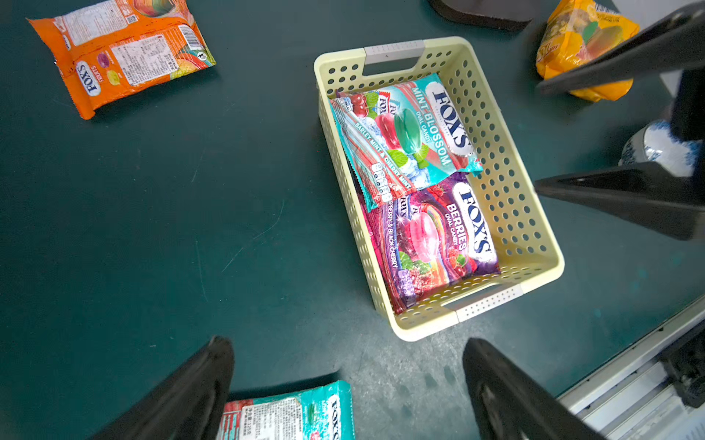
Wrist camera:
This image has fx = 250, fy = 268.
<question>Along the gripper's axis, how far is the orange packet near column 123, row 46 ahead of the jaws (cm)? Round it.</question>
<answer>29 cm forward.</answer>
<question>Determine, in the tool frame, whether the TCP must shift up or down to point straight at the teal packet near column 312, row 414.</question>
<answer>In the tool frame, pointing straight at the teal packet near column 312, row 414 requires the gripper to move down.</answer>
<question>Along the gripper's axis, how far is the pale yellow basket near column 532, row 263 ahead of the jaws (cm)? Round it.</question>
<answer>17 cm forward.</answer>
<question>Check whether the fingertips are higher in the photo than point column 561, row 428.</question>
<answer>Yes.</answer>
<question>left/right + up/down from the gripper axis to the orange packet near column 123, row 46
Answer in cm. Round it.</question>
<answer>To center the orange packet near column 123, row 46 on the tool axis, the gripper moves 27 cm left and 12 cm up.</answer>
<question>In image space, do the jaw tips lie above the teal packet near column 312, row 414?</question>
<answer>Yes.</answer>
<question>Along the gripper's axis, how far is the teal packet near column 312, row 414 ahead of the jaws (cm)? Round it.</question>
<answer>7 cm forward.</answer>
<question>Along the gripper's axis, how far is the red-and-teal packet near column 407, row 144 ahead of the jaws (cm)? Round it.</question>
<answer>23 cm forward.</answer>
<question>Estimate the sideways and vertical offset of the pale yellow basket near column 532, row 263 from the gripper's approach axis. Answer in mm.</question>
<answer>To line the gripper up with the pale yellow basket near column 532, row 263 in its own frame, it should move 218 mm right and 94 mm down.</answer>
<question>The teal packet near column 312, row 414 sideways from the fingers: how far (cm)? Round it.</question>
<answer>4 cm left to line up with the teal packet near column 312, row 414.</answer>
